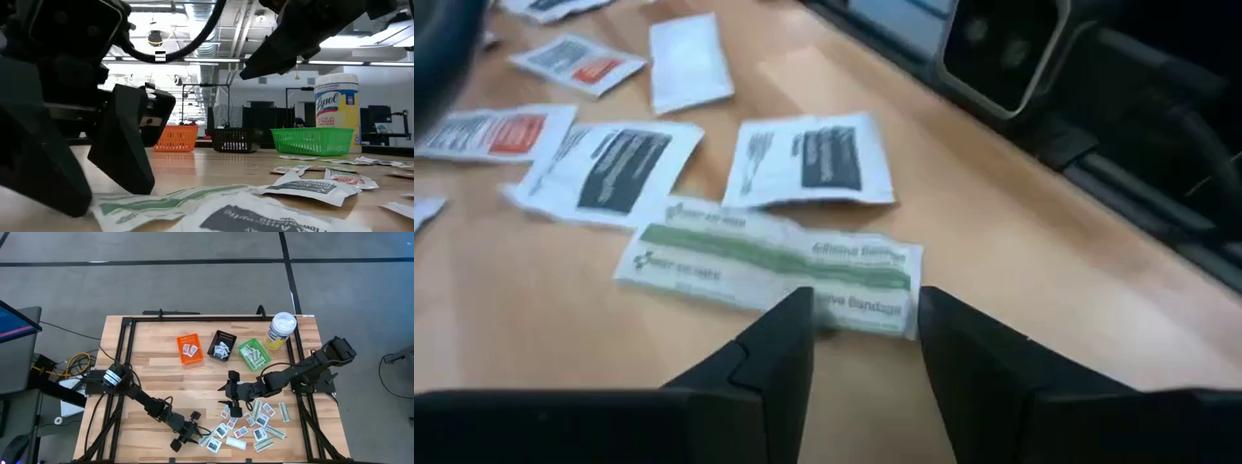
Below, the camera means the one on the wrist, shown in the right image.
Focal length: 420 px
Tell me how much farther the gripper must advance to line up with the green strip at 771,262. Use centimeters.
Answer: I'd say 1.7cm.
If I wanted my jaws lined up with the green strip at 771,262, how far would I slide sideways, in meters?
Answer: 0.028m left, more or less.
